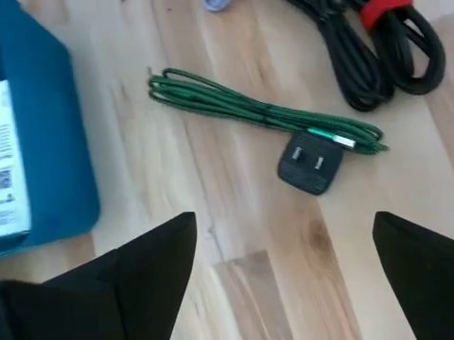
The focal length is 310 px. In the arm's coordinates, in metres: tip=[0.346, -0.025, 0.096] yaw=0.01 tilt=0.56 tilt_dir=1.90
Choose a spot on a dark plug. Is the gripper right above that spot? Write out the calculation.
Dark plug: at (310, 162)
Going straight down, the gripper lands at: (305, 227)
Error right in the picture ≈ 0.006 m
Error up in the picture ≈ 0.036 m
Picture right, in the arm's axes = (cos(yaw), sin(yaw)) = (cos(0.01), sin(0.01)) = (1.000, 0.010)
Picture up, in the arm's axes = (-sin(yaw), cos(yaw)) = (-0.010, 1.000)
Move = error right · picture right + error up · picture up = 0.006 · (1.000, 0.010) + 0.036 · (-0.010, 1.000) = (0.006, 0.036) m
Target = tip + move = (0.346, -0.025) + (0.006, 0.036) = (0.352, 0.011) m
Distance to move = √(0.006² + 0.036²) = 0.036 m
Lined up (within 0.02 m)? 0.036 ≥ 0.02, so no
